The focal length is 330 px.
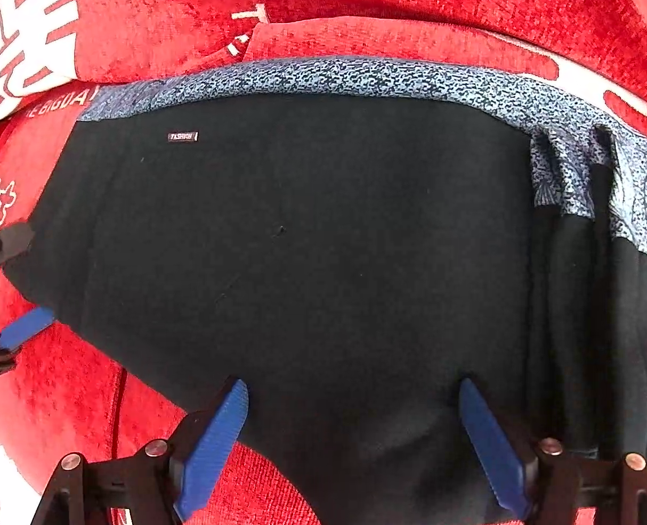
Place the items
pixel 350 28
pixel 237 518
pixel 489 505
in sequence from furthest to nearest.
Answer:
1. pixel 350 28
2. pixel 237 518
3. pixel 489 505

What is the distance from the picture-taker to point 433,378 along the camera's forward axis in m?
0.11

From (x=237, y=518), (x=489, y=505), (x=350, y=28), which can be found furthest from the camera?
(x=350, y=28)

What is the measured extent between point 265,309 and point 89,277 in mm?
131

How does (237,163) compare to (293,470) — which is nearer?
(293,470)

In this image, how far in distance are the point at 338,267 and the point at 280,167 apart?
6.0 cm

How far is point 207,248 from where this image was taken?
0.507 feet

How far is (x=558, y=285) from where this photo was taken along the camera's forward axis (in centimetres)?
10.0

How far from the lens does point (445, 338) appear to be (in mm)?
116

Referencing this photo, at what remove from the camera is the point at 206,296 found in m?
0.15

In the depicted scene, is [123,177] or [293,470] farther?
[123,177]

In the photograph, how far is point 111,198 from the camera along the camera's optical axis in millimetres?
187

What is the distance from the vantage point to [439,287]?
12.2 cm

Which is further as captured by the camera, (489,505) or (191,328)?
(191,328)

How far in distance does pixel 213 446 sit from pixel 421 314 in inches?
3.46

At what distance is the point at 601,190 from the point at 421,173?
81 mm

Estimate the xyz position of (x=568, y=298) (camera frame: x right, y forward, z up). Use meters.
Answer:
(0.090, 0.096, -0.012)

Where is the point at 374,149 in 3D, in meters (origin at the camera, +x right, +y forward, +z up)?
(0.023, 0.147, 0.054)

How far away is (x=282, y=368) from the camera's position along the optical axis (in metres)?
0.13

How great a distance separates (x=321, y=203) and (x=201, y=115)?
10.6 centimetres

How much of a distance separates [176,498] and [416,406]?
0.09 metres

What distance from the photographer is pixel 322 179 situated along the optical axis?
0.491 feet

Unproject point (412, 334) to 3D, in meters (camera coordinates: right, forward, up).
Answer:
(0.034, 0.120, -0.027)
